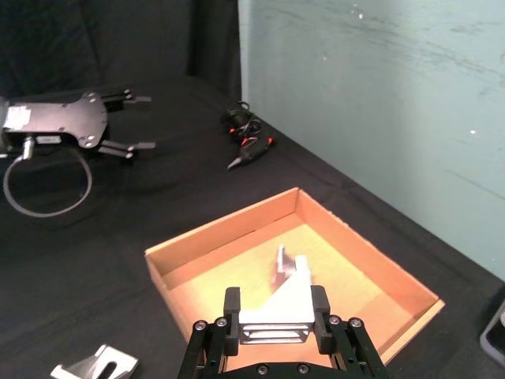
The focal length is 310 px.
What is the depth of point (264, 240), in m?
0.373
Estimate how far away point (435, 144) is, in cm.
62.9
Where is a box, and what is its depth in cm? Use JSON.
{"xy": [230, 252], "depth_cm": 35.5}
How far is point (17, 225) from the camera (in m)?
0.366
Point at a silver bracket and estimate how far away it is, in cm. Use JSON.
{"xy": [111, 361], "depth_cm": 25.1}
